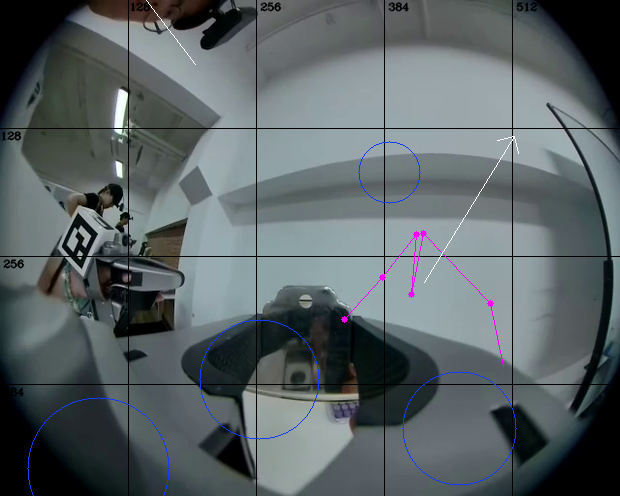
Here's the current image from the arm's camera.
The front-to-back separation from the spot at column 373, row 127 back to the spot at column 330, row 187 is twenty-one centimetres.
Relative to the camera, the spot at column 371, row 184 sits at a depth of fifty-six centimetres.
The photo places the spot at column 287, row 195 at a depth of seventy-six centimetres.
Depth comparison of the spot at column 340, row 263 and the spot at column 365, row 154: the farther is the spot at column 340, row 263.
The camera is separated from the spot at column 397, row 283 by forty-six centimetres.
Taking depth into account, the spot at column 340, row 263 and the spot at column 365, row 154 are forty-one centimetres apart.
